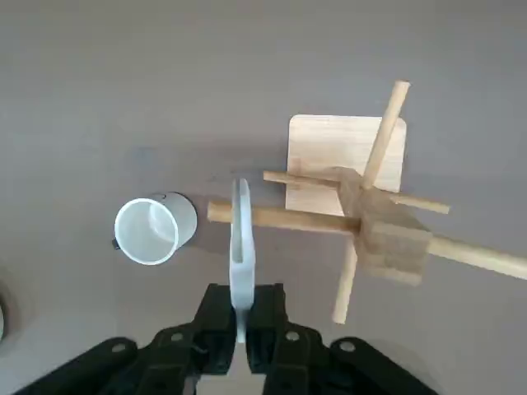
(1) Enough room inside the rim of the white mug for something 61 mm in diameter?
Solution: Yes
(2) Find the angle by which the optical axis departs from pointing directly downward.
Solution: ~14°
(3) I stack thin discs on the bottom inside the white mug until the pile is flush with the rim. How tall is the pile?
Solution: ~81 mm
